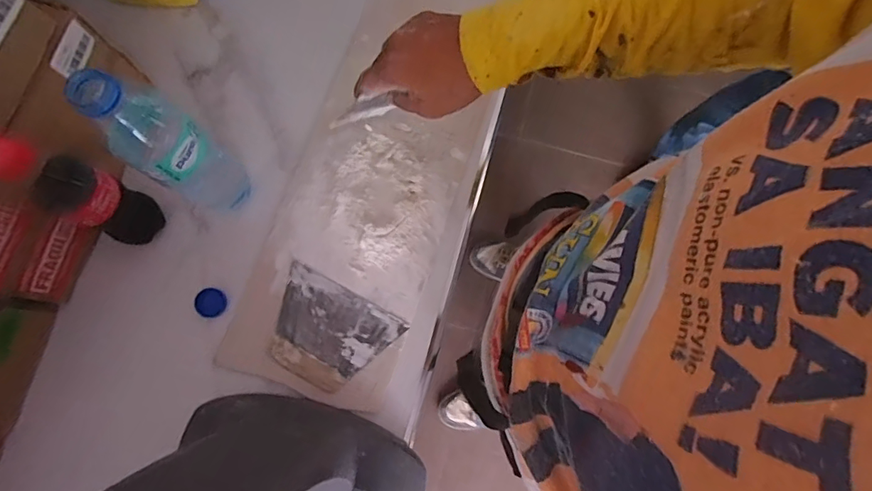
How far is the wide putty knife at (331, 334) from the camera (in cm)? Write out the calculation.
Edge pixels: (291, 264), (408, 329)
Real span parallel to the image plane ≈ 14.6 cm
Span in pixels = √((408 - 291)² + (329 - 264)²) = 134 px
Focal length ≈ 480 px
Depth = focal length · real span / span in pixels = 480 · 14.6 / 134 = 52.3 cm
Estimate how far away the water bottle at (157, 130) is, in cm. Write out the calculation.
Edge pixels: (71, 74), (244, 202)
Real span parallel to the image plane ≈ 19.6 cm
Span in pixels = √((244 - 71)² + (202 - 74)²) = 215 px
Depth = focal length · real span / span in pixels = 480 · 19.6 / 215 = 43.8 cm
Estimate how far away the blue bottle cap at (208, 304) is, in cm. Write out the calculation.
Edge pixels: (193, 302), (227, 302)
Real span parallel to the image plane ≈ 3.7 cm
Span in pixels = 227 - 193 = 34 px
Depth = focal length · real span / span in pixels = 480 · 3.7 / 34 = 52.2 cm
